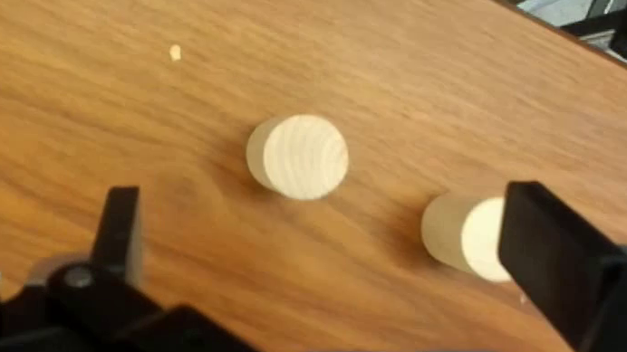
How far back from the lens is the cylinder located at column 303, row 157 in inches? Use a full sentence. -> In camera coordinates, the cylinder located at column 303, row 157 has a depth of 9.3 inches.
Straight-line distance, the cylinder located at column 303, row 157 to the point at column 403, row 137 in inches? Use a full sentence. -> The cylinder located at column 303, row 157 and the point at column 403, row 137 sit about 2.1 inches from each other.
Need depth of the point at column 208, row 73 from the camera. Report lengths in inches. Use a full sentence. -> In this image, the depth of the point at column 208, row 73 is roughly 9.8 inches.
